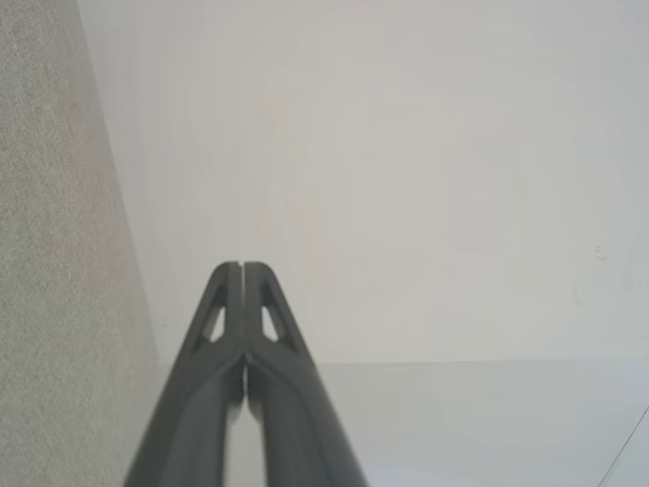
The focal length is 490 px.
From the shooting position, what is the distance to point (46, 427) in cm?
25.7

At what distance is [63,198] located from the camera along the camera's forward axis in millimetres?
284

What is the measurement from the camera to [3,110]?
21.7cm

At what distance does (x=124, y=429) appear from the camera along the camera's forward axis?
394 millimetres

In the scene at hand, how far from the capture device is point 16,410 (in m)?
0.23

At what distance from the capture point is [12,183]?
223mm
